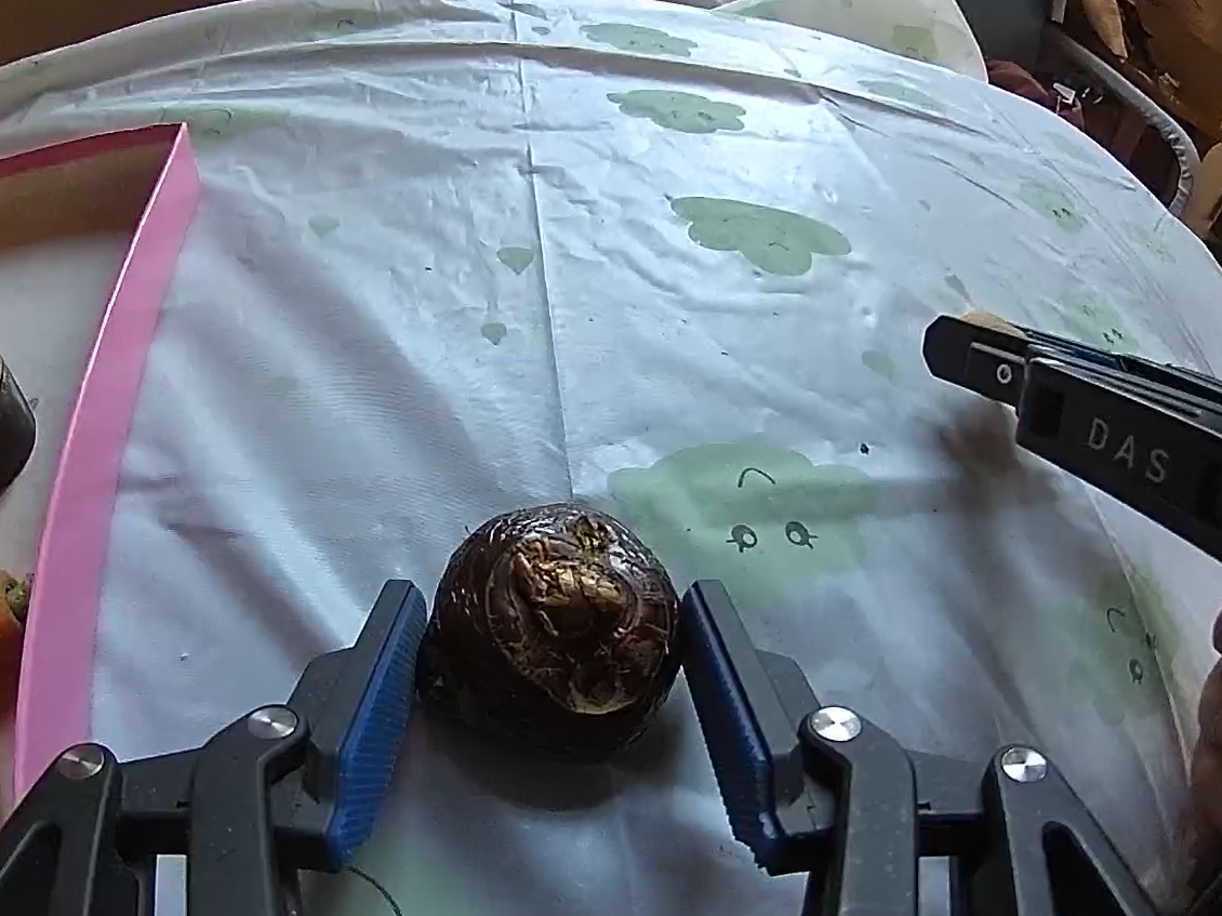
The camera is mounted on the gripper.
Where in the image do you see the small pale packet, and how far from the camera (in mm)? This photo doesn't show any small pale packet.
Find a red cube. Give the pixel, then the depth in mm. I can't tell, because I don't see any red cube.
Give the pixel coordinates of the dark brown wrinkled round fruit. 555,637
